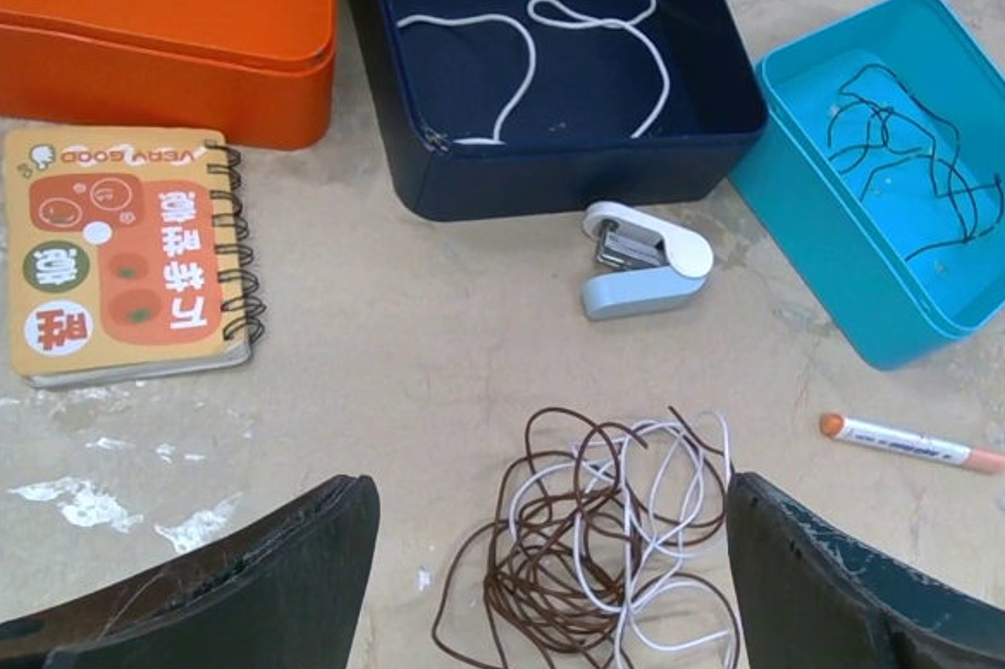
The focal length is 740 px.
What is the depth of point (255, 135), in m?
0.327
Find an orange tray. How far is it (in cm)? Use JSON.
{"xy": [36, 23], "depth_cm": 26.2}
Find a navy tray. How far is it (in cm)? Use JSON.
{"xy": [446, 74], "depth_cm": 38.2}
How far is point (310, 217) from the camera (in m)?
0.333
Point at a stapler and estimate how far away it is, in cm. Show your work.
Position in the image: (654, 255)
Endpoints: (597, 261), (713, 264)
Size in pixels = √((713 − 597)² + (264 − 261)²) = 116 px
Physical size ≈ 5.8 cm
Depth = focal length × physical size ÷ size in pixels = 740 × 5.8 ÷ 116 = 37.0 cm
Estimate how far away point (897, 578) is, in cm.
9.2
